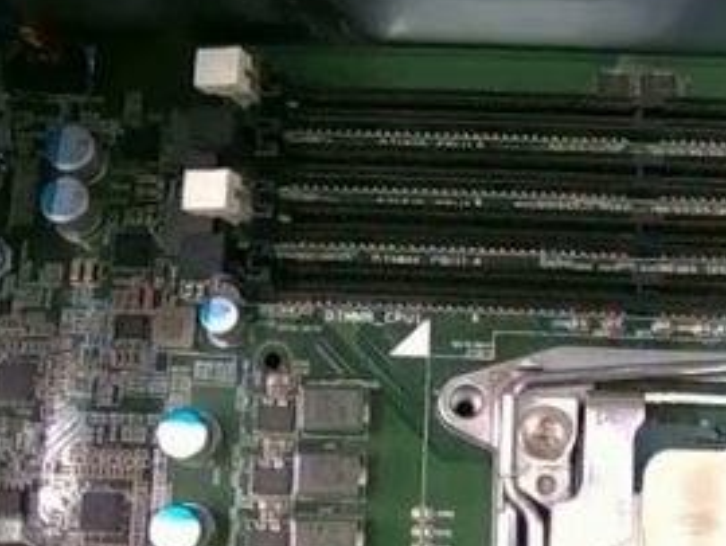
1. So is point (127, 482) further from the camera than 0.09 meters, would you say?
Yes
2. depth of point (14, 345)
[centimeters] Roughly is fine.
About 18 centimeters
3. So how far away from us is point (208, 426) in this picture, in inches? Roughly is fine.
About 7 inches
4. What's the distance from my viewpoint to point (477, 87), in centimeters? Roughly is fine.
About 19 centimeters
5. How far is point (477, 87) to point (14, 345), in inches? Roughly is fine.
About 4 inches
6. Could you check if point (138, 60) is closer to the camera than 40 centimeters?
Yes
